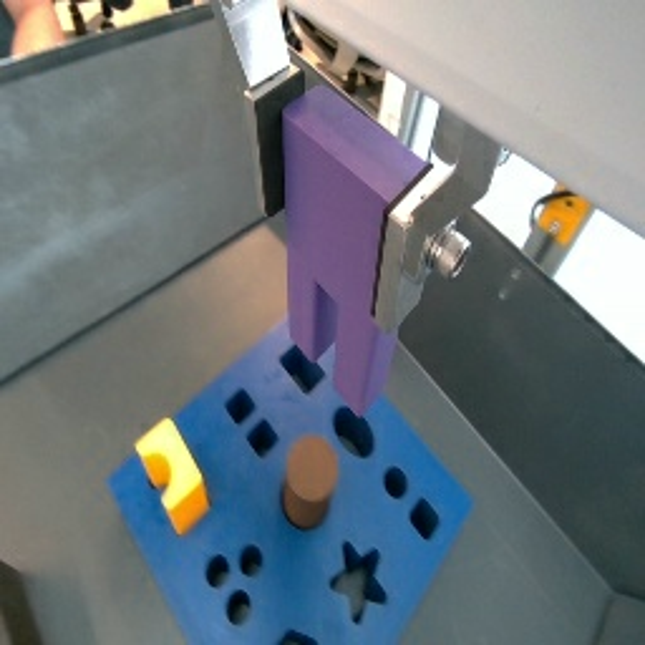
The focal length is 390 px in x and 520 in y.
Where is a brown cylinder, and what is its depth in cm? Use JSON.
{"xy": [313, 464], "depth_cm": 30.2}
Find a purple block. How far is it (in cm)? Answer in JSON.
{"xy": [343, 172], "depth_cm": 12.3}
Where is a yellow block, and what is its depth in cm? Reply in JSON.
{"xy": [170, 462], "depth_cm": 29.2}
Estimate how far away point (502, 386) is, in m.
0.408
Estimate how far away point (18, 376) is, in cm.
41.6
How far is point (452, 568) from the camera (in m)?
0.373
